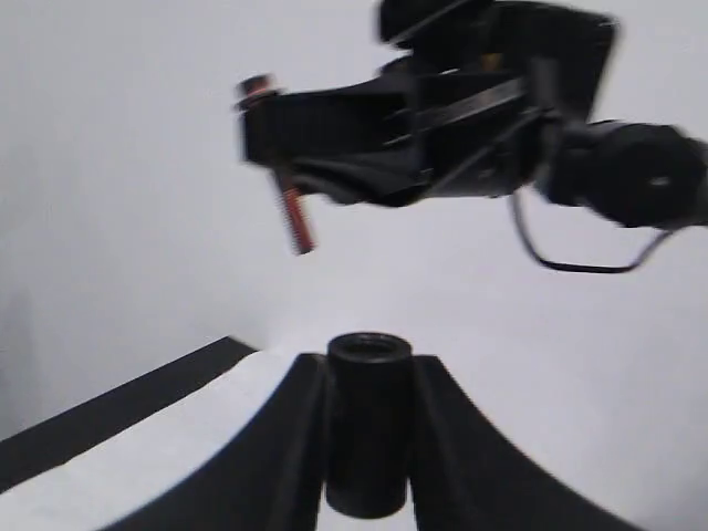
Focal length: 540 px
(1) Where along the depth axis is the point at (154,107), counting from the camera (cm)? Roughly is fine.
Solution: Its depth is about 75 cm.
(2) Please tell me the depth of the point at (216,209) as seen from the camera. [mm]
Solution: Estimated at 728 mm.
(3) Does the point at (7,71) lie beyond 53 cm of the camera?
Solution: Yes
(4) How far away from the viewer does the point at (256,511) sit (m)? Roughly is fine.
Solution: Close to 0.06 m.
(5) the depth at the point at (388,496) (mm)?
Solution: About 104 mm from the camera.
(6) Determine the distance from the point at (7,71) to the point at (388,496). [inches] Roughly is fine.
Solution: ~40 in
